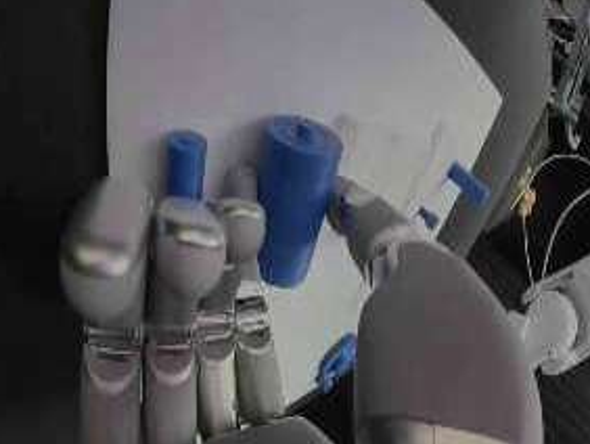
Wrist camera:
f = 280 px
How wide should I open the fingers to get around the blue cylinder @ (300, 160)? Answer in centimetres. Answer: 2.8 cm
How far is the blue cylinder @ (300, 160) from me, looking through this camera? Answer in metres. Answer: 0.099 m
